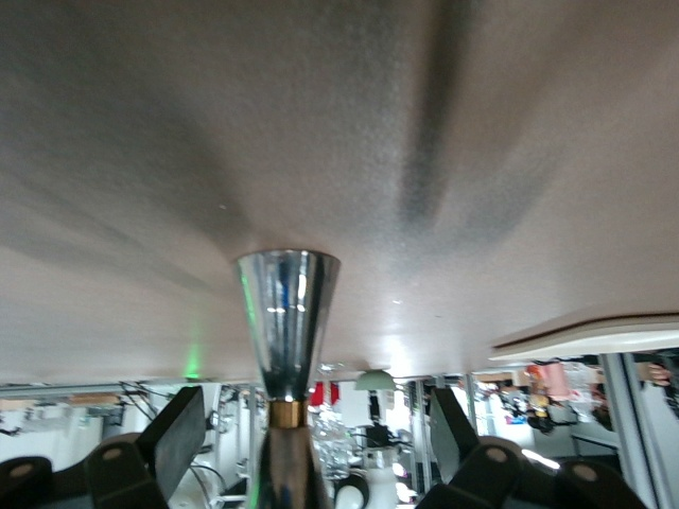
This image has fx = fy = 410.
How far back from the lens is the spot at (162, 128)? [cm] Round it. 7
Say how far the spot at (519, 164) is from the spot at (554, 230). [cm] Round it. 5
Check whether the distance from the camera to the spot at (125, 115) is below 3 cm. nope
